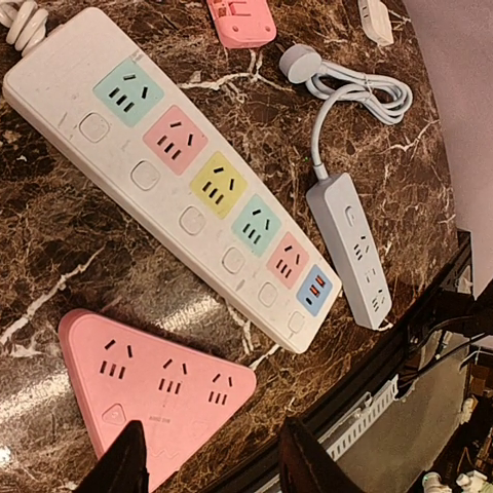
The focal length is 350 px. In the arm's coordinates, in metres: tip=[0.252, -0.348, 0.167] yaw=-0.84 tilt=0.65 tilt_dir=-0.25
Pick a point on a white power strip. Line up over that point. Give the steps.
White power strip: pixel (87, 87)
Where the gripper would land: (101, 329)
Offset right in the picture ≈ -0.006 m
Offset up in the picture ≈ 0.140 m
Picture right, in the arm's axes = (cos(yaw), sin(yaw)) = (cos(-0.84), sin(-0.84)) = (0.667, -0.745)
Picture up, in the arm's axes = (-sin(yaw), cos(yaw)) = (0.745, 0.667)
Move = offset right × picture right + offset up × picture up = -0.006 × (0.667, -0.745) + 0.140 × (0.745, 0.667) = (0.100, 0.098) m
New position = tip + move = (0.252, -0.348) + (0.100, 0.098) = (0.352, -0.250) m
Distance to move = √(0.100² + 0.098²) = 0.140 m
Lined up before moving (within 0.02 m)? 0.140 ≥ 0.02, so no
